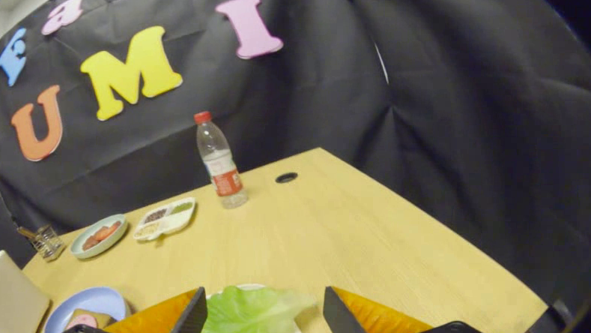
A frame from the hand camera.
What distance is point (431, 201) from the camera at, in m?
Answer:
Around 0.758 m.
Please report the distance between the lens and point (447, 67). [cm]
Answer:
Around 51.1 cm.
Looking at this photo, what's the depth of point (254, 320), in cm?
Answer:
Around 18.4 cm.
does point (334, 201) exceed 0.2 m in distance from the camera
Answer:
Yes.
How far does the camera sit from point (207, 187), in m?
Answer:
Around 0.644 m.
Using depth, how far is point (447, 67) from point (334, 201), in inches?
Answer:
Around 21.1 in.
